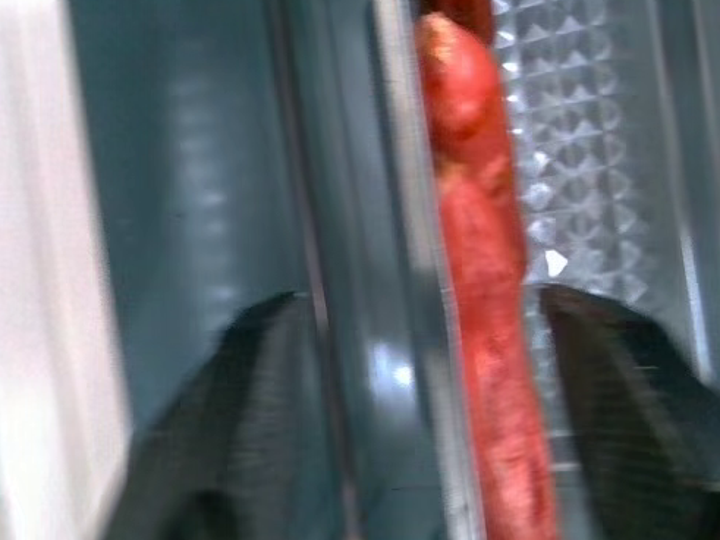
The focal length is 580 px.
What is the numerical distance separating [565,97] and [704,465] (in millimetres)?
292

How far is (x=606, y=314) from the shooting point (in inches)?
3.29

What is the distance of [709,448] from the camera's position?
0.198 feet

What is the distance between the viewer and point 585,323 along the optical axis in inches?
3.35

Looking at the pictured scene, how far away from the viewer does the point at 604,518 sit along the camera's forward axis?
0.257 ft

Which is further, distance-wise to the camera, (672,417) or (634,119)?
(634,119)

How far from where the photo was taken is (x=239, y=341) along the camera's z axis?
7.8cm

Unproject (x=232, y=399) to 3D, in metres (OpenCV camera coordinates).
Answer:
(-0.015, 0.015, 0.069)

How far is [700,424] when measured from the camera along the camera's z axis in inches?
2.48

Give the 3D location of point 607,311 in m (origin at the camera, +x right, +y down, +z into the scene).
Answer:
(0.037, 0.006, 0.085)

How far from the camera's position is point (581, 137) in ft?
1.03

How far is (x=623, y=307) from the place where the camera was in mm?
86

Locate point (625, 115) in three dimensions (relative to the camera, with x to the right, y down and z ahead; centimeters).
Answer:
(14.3, -8.3, 30.6)

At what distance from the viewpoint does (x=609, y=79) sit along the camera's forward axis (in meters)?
0.31

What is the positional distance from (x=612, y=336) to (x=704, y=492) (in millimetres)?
24

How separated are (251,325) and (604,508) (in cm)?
5.4

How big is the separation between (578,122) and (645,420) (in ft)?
0.93
